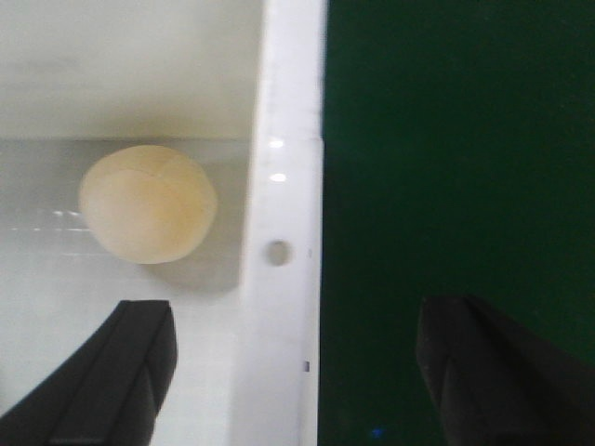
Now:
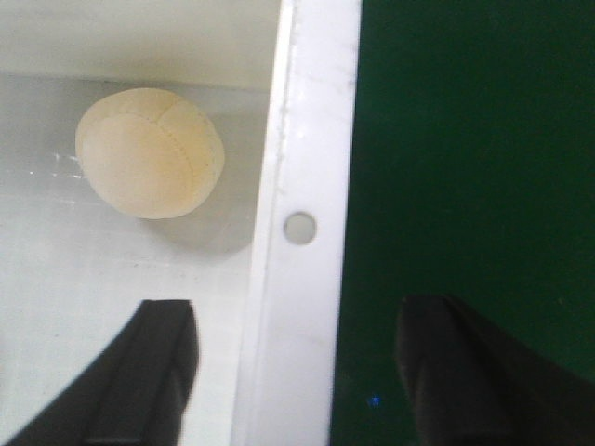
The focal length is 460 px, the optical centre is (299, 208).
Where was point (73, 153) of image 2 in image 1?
[77, 209]
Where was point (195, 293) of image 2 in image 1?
[194, 331]
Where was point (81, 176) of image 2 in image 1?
[84, 229]
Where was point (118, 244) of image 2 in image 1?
[120, 291]
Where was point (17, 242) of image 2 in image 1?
[23, 296]
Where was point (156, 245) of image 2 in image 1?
[156, 289]
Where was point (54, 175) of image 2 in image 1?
[58, 229]
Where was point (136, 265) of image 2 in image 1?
hidden
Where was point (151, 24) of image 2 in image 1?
[146, 88]
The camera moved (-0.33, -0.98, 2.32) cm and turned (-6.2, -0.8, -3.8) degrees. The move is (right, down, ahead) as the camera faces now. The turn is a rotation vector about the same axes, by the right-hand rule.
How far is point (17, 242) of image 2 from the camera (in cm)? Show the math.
Match in image 1: (23, 296)
Lens distortion: small
With the camera's turn undone = (23, 296) rotated by (6.2, 0.8, 3.8) degrees = (32, 227)
Disparity in x = 32 - 17 = 15 px
Pixels from centre = 32 - 299 = -267 px
Depth = (focal length * move right - pixels from centre * move ahead) / disparity = (460 * (-0.33) - (-267) * 2.32) / 15 = (-151.8 - (-619.44)) / 15 = 467.64 / 15 = 31.2 cm
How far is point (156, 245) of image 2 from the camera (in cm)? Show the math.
Match in image 1: (156, 289)
Lens distortion: small
With the camera's turn undone = (156, 289) rotated by (6.2, 0.8, 3.8) degrees = (161, 229)
Disparity in y = 229 - 245 = -16 px
Pixels from centre = 229 - 208 = 21 px
Depth = (focal length * move down - pixels from centre * move ahead) / disparity = (460 * (-0.98) - 21 * 2.32) / (-16) = (-450.8 - 48.72) / (-16) = -499.52 / (-16) = 31.2 cm
